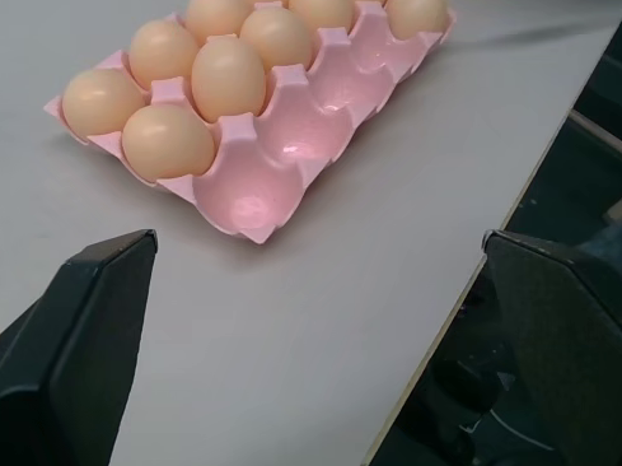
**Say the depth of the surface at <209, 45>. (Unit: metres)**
Approximately 0.244 metres.

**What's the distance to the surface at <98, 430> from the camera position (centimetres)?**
Approximately 7.0 centimetres.

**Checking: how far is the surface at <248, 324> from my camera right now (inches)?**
Approximately 8.5 inches.

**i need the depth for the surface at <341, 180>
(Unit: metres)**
Approximately 0.271 metres.

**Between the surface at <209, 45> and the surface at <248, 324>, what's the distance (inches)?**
Approximately 5.4 inches.

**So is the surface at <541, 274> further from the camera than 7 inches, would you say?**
Nope.

